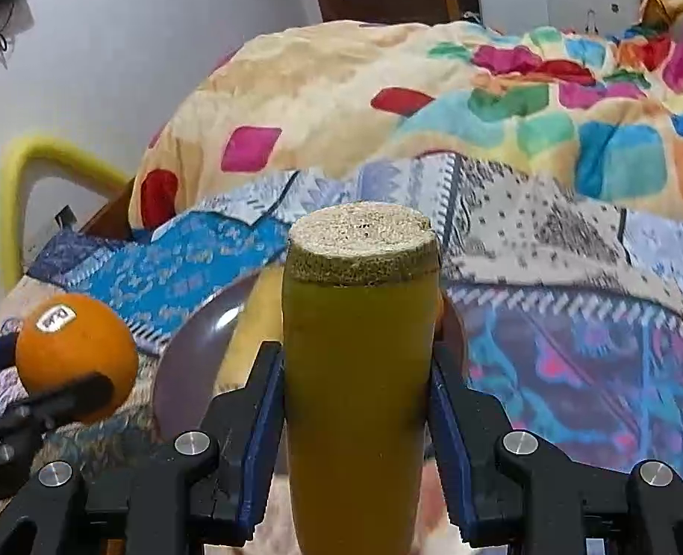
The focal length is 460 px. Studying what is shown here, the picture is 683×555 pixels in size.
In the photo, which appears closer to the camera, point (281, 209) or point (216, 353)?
point (216, 353)

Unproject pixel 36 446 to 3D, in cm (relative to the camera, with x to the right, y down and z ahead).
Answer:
(-12.1, 6.9, 14.6)

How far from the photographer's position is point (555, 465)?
6.6 cm

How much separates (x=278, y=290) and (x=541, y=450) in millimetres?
237

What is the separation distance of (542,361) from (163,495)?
0.783ft

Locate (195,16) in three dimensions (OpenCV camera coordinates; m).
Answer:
(-0.636, -1.108, 1.690)

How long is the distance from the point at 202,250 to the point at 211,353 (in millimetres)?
138

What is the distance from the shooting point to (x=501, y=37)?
2.996ft

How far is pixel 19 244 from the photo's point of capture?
1106mm

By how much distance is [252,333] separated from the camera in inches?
10.59

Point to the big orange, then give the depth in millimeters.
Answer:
[76, 355], 187 millimeters

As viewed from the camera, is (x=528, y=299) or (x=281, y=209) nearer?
(x=528, y=299)

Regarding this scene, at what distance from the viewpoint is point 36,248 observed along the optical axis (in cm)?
118.6

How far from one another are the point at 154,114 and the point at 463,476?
1796 mm

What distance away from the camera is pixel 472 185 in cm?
44.0

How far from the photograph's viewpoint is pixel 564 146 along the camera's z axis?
0.48 metres

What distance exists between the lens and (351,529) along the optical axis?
109mm

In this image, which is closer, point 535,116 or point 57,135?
point 535,116

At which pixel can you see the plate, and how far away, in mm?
(195,355), 301 mm
